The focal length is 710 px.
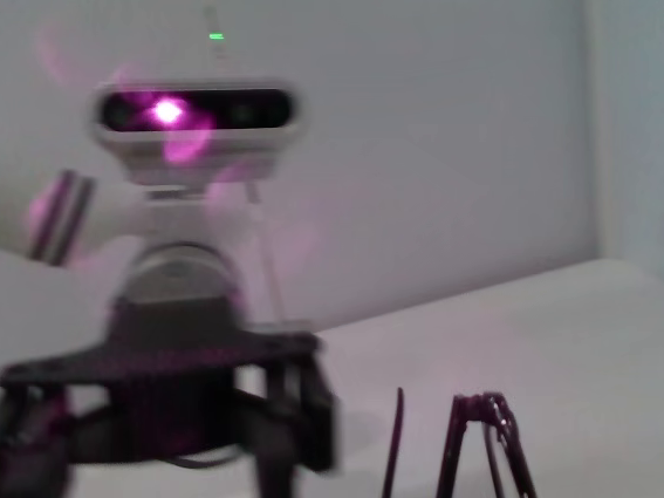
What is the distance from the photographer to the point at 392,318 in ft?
2.389

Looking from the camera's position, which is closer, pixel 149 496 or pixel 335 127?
pixel 149 496

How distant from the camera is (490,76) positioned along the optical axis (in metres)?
0.686

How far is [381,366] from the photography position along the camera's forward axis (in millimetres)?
640

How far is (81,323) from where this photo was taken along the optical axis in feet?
2.255

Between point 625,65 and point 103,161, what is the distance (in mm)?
483

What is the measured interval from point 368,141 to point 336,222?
85 millimetres

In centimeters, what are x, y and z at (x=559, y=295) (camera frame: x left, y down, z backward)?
(-22.5, 4.6, -70.2)

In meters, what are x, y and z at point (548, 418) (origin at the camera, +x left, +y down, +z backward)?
(-0.159, 0.125, -0.521)

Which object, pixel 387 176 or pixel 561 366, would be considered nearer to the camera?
pixel 561 366

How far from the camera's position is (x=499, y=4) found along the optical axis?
66.6cm

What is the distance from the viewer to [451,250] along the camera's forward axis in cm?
73.5

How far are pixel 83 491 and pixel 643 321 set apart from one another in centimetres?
48.3

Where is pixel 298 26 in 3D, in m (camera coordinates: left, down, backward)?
(0.030, -0.200, -0.642)

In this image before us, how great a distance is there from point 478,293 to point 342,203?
0.580ft

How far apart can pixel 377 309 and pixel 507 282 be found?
0.142m

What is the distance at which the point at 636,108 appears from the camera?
65.6cm

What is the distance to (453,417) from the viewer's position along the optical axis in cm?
54.0

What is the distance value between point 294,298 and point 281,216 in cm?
8.8

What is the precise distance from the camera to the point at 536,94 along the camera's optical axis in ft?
2.292
